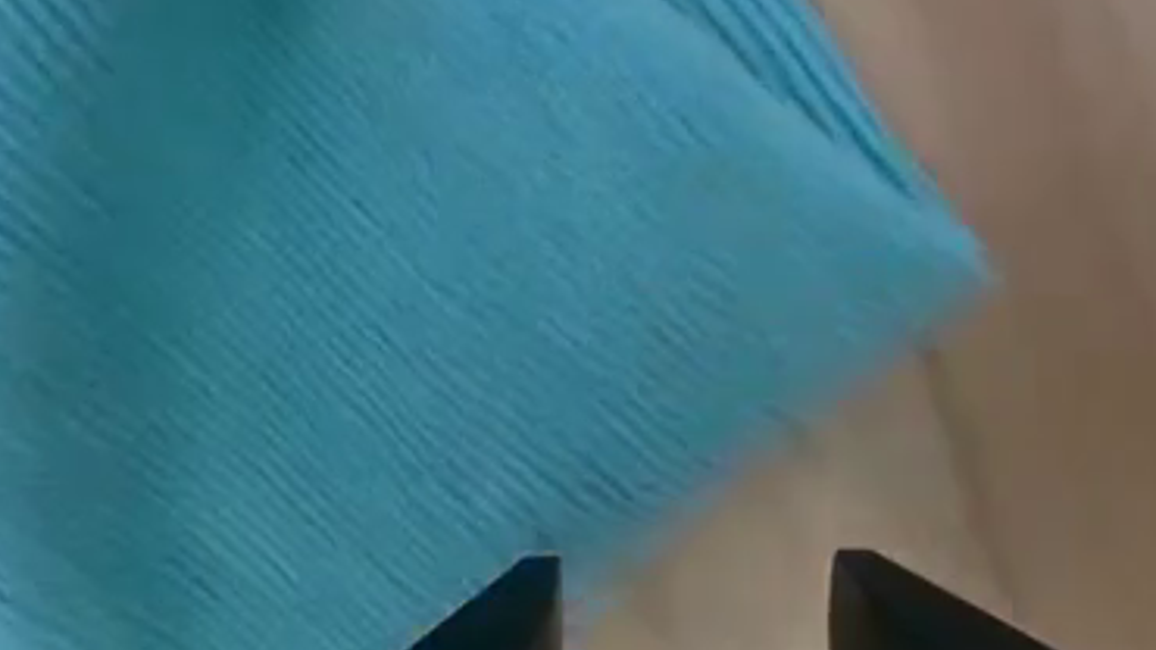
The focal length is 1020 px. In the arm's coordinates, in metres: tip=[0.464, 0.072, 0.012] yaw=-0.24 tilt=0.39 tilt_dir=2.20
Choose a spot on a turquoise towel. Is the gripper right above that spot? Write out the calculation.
Turquoise towel: at (257, 220)
Going straight down, the gripper lands at: (713, 570)
Offset right in the picture ~ -0.059 m
Offset up in the picture ~ 0.043 m
Picture right, in the arm's axes = (cos(yaw), sin(yaw)) = (cos(-0.24), sin(-0.24)) = (0.971, -0.238)
Picture up, in the arm's axes = (-sin(yaw), cos(yaw)) = (0.238, 0.971)
Move = offset right * picture right + offset up * picture up = -0.059 * (0.971, -0.238) + 0.043 * (0.238, 0.971) = (-0.047, 0.056) m
New position = tip + move = (0.464, 0.072) + (-0.047, 0.056) = (0.417, 0.128) m
Distance to move = sqrt((-0.047)**2 + 0.056**2) = 0.073 m
Lined up (within 0.02 m)? 0.073 >= 0.02, so no
